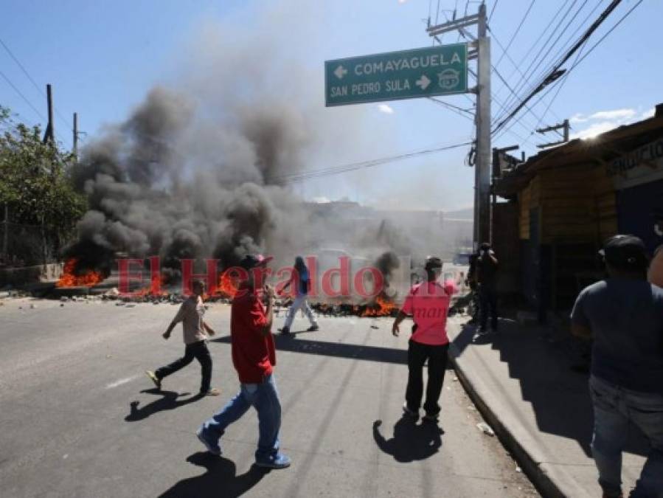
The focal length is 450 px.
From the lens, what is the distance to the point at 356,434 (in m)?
3.92

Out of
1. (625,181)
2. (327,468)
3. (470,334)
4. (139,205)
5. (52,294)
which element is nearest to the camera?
(327,468)

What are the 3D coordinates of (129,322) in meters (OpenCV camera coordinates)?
(-4.17, 1.52, 9.38)

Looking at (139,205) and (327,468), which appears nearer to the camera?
(327,468)

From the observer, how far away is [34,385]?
5.13 meters

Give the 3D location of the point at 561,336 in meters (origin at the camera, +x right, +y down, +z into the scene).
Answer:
(3.50, 1.34, 6.92)

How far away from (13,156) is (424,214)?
36826 millimetres

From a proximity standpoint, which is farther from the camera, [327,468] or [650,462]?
[327,468]

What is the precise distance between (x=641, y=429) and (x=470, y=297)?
9.28 meters

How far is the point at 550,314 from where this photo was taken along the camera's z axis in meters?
8.07

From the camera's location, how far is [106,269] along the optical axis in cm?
1759

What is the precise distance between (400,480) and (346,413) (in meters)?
1.32

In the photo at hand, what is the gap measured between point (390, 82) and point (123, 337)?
23.3 ft

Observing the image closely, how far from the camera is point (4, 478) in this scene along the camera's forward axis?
3.06 m

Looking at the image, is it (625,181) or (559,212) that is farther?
(559,212)

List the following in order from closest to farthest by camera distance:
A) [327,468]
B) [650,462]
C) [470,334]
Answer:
[650,462]
[327,468]
[470,334]

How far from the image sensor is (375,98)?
952cm

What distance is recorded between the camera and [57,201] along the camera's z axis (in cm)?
1728

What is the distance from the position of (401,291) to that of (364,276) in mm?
1252

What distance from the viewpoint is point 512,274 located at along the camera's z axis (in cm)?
1166

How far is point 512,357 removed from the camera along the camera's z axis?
6.22m

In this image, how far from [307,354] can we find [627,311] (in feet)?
16.6

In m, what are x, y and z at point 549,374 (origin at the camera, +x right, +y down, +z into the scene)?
(2.55, 1.47, 5.34)
